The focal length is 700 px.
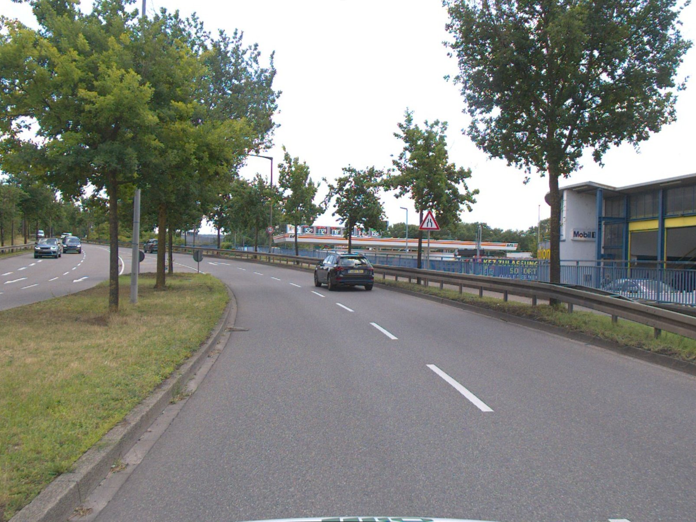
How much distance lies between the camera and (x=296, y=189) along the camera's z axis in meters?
51.3

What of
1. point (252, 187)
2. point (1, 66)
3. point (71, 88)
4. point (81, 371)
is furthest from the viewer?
point (252, 187)

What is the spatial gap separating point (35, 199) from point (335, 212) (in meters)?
51.9

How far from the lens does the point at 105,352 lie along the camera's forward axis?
9.78m

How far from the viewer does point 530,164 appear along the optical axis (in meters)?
18.2

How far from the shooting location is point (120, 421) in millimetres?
5816

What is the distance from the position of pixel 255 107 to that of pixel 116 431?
65.8 ft

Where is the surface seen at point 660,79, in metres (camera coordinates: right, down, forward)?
(6.56, -3.63, 14.82)

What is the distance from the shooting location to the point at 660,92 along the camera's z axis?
16.2m

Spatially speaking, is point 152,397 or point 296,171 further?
point 296,171

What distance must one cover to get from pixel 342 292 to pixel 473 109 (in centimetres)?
1007

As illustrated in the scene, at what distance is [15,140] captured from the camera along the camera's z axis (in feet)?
50.6

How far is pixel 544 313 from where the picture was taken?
49.3 ft

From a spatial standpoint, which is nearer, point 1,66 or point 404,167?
point 1,66

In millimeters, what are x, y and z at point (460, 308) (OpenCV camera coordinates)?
(3054, 1218, 19075)

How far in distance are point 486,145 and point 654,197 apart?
73.4ft

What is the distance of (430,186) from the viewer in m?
29.5

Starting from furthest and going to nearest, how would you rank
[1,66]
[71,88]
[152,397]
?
[71,88], [1,66], [152,397]

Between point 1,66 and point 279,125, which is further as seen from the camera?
point 279,125

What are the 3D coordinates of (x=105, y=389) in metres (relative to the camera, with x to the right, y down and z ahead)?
(-2.39, 1.20, 6.88)

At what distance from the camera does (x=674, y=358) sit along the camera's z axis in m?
9.82

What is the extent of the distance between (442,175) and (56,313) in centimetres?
1562

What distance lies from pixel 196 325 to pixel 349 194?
28817 millimetres
